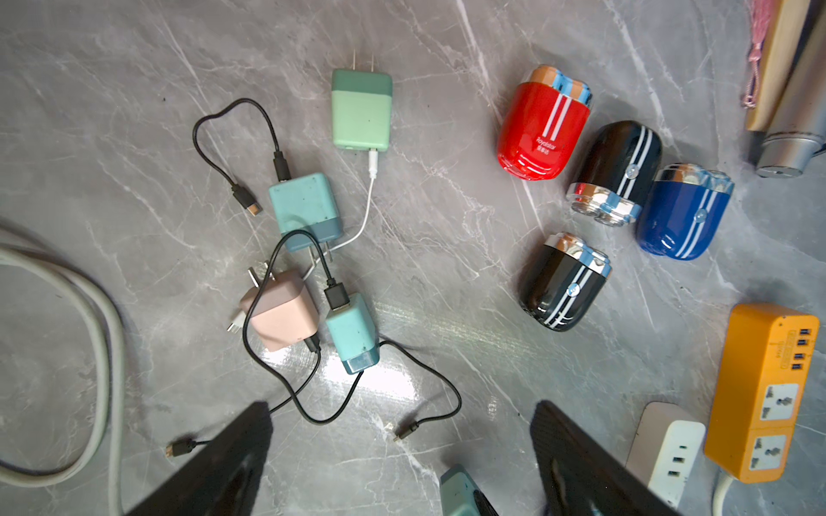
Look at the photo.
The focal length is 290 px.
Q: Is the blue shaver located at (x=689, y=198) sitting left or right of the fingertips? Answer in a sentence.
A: The blue shaver located at (x=689, y=198) is positioned to the gripper's right.
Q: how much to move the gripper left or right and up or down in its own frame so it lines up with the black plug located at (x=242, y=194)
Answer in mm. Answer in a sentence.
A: Aligning the claw with the black plug located at (x=242, y=194) in gripper coordinates takes 120 mm to the left and 28 mm up.
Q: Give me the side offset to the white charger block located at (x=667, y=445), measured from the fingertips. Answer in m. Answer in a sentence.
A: The lateral offset of the white charger block located at (x=667, y=445) from the gripper fingertips is 0.244 m to the right.
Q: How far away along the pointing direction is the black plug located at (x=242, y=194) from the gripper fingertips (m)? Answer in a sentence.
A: The approach depth from the fingertips to the black plug located at (x=242, y=194) is about 0.148 m.
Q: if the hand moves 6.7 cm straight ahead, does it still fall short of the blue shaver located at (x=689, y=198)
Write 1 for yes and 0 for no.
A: 1
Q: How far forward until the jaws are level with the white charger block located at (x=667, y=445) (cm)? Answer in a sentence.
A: The remaining forward travel before the fingers are even with the white charger block located at (x=667, y=445) is 10.1 cm.
